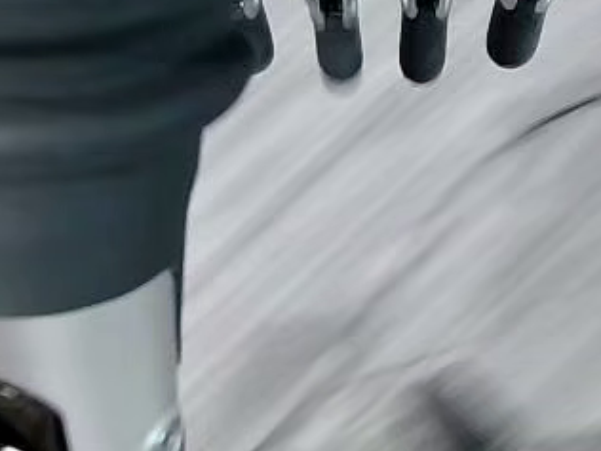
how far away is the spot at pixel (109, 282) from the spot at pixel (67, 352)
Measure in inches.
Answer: around 0.4 in
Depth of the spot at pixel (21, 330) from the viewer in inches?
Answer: around 2.7 in
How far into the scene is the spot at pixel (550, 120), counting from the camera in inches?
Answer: around 22.0 in
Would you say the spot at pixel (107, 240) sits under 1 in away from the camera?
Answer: no
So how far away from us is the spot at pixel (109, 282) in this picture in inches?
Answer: around 2.7 in
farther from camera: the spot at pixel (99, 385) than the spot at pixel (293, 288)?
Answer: no
